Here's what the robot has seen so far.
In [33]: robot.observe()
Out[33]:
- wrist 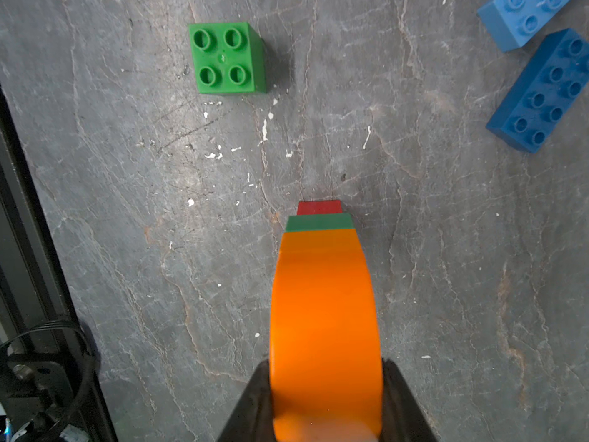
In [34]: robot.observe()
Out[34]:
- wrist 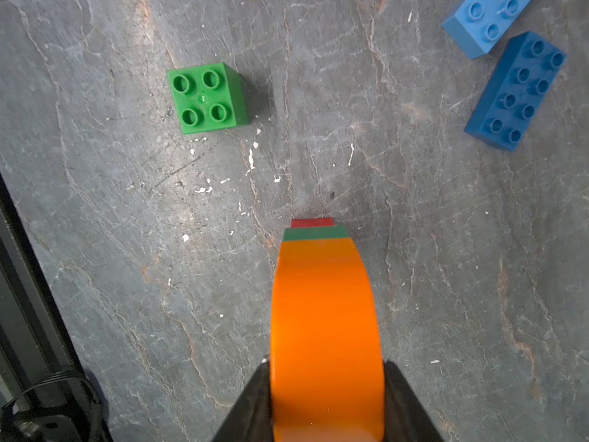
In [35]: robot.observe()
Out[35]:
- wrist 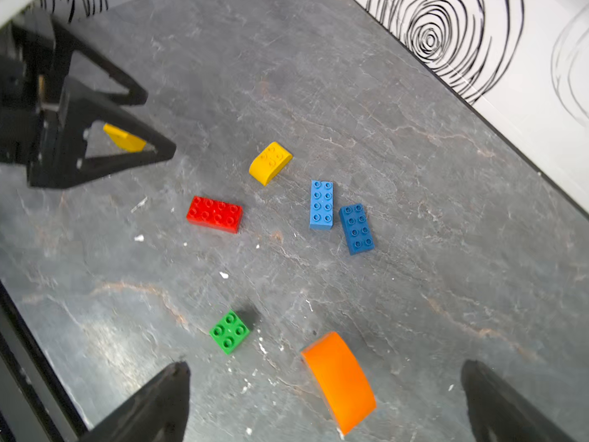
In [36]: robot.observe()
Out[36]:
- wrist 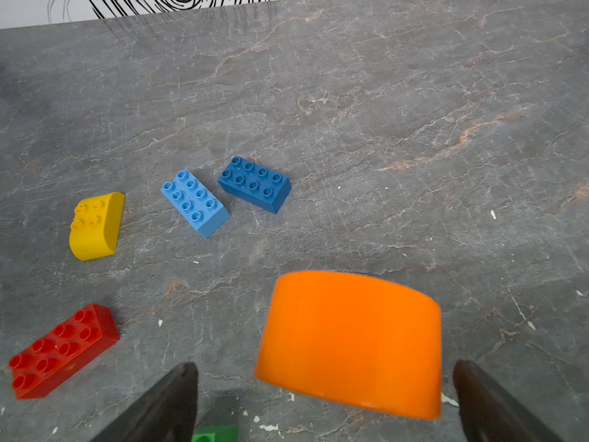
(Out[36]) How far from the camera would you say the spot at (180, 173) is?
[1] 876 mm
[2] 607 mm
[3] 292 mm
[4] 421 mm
3
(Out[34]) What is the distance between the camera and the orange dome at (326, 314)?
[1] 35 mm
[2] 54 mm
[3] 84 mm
3
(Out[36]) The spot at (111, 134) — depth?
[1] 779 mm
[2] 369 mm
2
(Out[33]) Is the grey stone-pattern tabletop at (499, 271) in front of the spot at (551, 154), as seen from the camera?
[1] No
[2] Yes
1
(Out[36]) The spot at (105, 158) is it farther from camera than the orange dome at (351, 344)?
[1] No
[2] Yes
2
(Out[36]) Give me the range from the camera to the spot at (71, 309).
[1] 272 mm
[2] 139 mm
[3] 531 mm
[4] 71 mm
1
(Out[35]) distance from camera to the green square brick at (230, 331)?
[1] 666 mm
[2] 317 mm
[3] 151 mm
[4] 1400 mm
2
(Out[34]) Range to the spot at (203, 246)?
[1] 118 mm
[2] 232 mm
2
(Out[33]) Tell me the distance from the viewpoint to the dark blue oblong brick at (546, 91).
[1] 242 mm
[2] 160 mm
2
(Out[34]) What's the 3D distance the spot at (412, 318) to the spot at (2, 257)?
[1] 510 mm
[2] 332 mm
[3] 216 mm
2
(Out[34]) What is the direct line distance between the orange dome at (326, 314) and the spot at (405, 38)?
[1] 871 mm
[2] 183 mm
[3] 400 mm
2
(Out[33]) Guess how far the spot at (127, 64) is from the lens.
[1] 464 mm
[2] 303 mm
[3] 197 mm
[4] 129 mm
3
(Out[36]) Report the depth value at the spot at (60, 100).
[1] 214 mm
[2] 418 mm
2
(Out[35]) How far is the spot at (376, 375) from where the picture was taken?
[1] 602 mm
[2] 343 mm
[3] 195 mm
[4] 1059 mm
2
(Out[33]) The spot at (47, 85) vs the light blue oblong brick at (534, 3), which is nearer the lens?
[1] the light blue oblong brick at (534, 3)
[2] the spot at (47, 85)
1
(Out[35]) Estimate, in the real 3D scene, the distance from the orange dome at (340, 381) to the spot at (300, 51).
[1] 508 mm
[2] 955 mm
1
